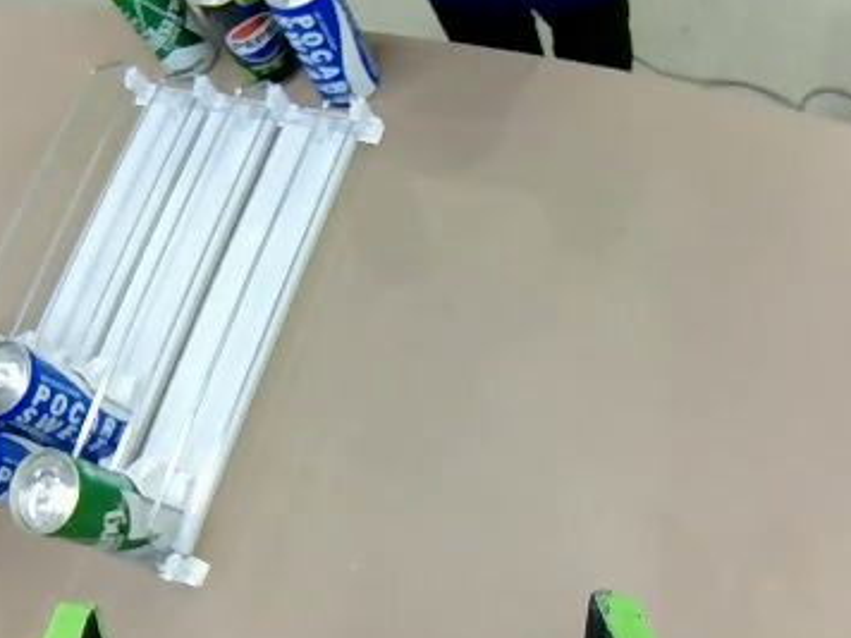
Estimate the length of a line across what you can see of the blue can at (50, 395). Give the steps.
Actual size ≈ 5.1 cm
Edge pixels: (26, 436), (66, 370)
Apparent size = √((66 − 26)² + (436 − 370)²) = 77 px
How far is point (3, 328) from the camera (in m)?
0.719
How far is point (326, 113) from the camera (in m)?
0.683
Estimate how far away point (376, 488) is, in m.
0.582
